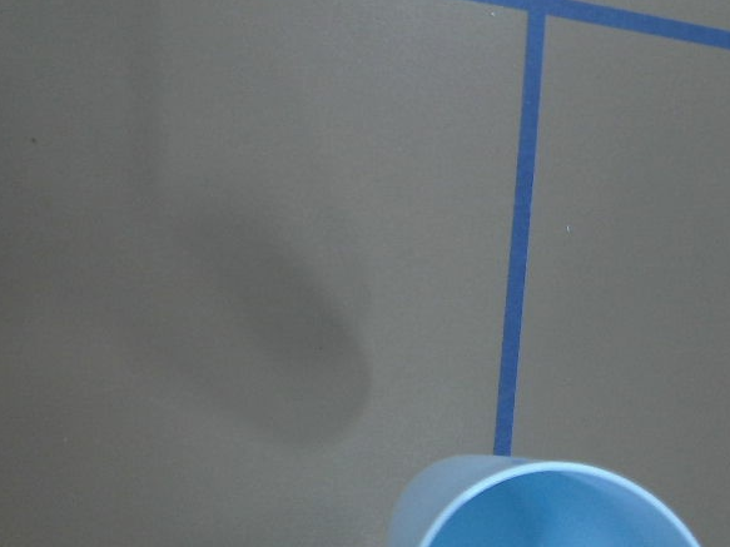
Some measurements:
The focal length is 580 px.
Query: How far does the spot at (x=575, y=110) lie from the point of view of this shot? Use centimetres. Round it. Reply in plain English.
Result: In this image, the depth of the spot at (x=575, y=110) is roughly 30 centimetres.
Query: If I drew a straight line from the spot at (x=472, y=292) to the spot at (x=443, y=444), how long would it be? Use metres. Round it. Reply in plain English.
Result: The 3D distance between the spot at (x=472, y=292) and the spot at (x=443, y=444) comes to 0.08 metres.
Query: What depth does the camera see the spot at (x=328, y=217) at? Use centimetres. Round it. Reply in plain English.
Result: Relative to the camera, the spot at (x=328, y=217) sits at a depth of 27 centimetres.
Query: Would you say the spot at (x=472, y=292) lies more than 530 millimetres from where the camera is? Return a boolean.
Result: false
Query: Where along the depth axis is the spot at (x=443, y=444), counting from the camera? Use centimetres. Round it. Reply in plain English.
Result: Looking through the camera, the spot at (x=443, y=444) is about 30 centimetres away.
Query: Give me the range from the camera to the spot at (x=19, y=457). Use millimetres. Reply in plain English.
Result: The spot at (x=19, y=457) is at a depth of 244 millimetres.
